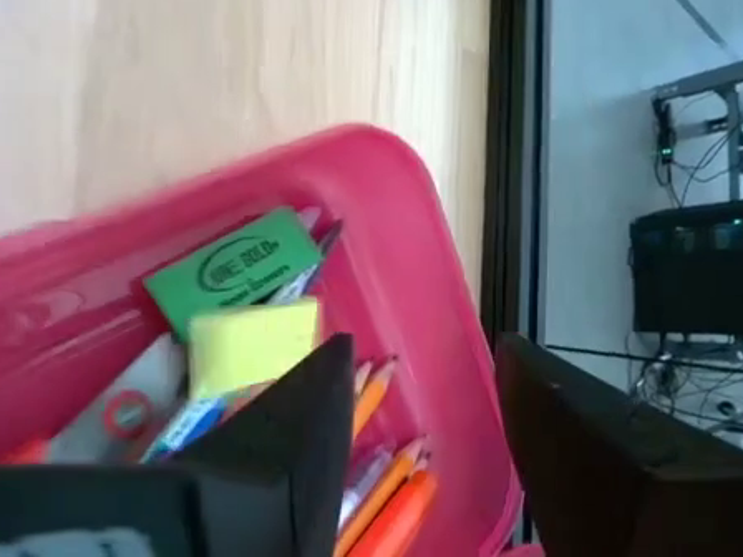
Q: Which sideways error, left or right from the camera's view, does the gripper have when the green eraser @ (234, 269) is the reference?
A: right
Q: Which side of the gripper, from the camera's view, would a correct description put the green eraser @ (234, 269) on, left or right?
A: left
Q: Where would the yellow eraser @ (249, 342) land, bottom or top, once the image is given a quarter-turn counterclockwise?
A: bottom
